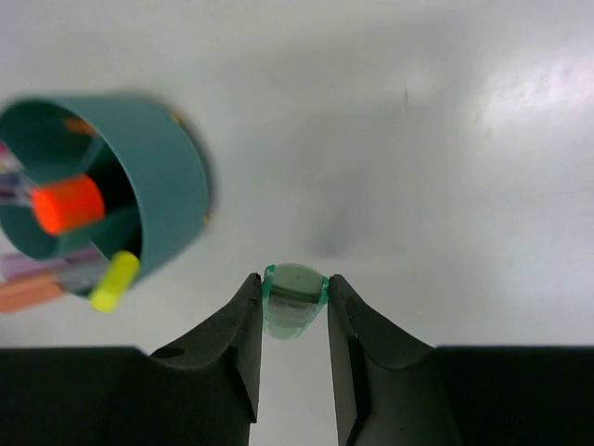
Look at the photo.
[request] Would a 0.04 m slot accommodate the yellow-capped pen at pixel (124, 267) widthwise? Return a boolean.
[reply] True
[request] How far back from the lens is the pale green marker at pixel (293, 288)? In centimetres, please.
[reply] 14.2 cm.
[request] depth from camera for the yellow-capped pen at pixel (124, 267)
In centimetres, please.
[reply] 23.4 cm.
